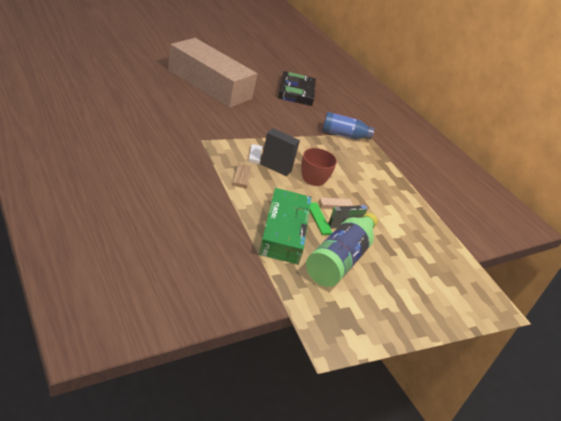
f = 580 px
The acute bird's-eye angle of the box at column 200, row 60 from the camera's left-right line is 39°.
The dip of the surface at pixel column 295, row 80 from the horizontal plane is 0°.
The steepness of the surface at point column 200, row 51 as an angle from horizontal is 0°.
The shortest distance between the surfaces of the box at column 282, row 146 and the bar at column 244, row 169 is 31 mm.
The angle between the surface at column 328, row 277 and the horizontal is 90°.
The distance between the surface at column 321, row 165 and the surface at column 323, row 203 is 125 mm.
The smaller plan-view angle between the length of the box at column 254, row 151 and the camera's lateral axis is 86°.
